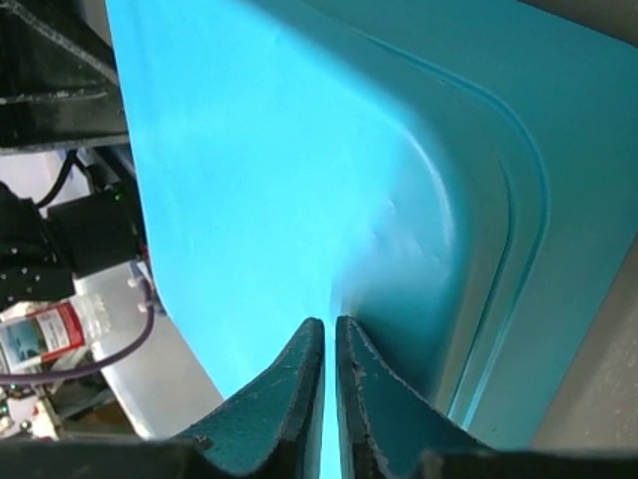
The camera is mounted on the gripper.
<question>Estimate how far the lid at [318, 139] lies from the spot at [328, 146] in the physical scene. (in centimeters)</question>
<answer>0.4 cm</answer>
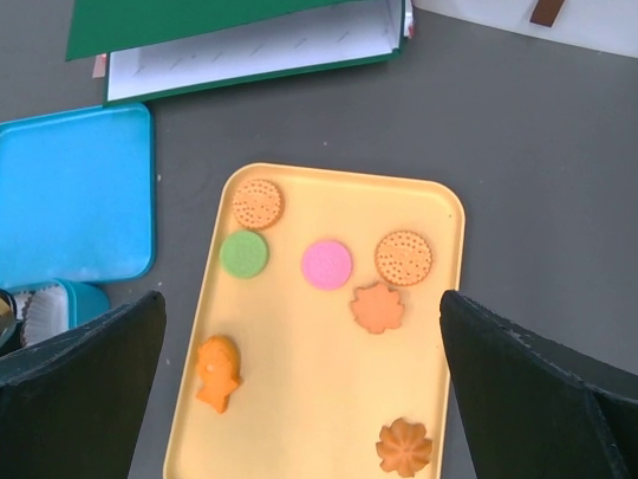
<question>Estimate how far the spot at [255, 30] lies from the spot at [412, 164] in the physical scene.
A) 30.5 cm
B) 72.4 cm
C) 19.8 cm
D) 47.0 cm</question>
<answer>C)</answer>
